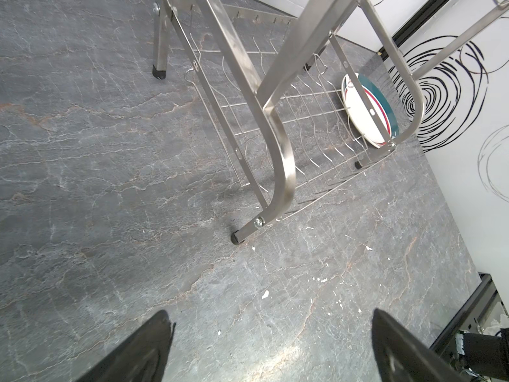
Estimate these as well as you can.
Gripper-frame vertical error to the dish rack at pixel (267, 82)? 86 mm up.
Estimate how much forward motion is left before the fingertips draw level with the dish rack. 92 mm.
